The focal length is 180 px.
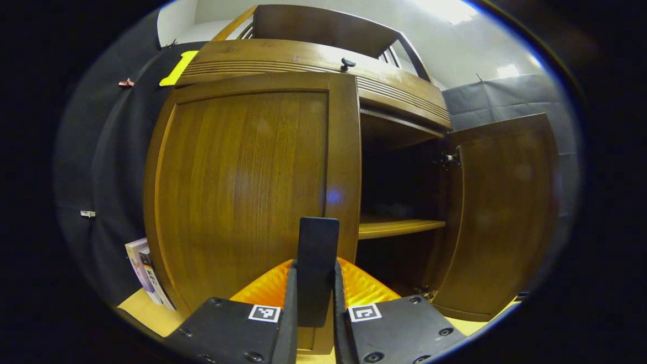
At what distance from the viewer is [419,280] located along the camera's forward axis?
0.342m

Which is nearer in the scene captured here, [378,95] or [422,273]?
[378,95]

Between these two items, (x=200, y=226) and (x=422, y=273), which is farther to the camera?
(x=422, y=273)

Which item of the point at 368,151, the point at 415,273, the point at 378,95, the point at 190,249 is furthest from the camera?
the point at 368,151

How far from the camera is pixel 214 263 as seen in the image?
0.484ft

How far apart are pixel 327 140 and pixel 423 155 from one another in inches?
13.63

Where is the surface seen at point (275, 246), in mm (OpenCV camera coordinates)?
(-47, 73, 158)

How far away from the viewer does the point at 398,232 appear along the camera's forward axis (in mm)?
305

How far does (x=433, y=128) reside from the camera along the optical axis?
31.5 centimetres

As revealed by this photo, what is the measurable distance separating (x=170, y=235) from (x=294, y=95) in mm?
235

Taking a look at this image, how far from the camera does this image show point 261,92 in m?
0.165

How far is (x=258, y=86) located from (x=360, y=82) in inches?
7.16

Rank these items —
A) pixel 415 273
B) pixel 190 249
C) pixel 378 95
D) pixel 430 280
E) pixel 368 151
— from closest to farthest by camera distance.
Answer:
1. pixel 190 249
2. pixel 378 95
3. pixel 430 280
4. pixel 415 273
5. pixel 368 151

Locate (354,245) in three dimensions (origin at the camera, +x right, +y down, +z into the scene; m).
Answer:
(0.031, 0.071, 0.161)

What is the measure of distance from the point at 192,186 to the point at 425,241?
0.481 metres

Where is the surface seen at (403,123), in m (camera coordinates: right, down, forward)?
(0.152, -0.124, 0.291)

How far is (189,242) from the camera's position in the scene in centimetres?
14.5

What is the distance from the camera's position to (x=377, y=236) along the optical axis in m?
0.294

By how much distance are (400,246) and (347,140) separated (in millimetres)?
442

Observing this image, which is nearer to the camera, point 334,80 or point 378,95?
point 334,80

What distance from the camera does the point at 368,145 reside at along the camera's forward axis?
0.488 meters

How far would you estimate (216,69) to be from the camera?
0.612 feet

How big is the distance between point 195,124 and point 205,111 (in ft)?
0.068
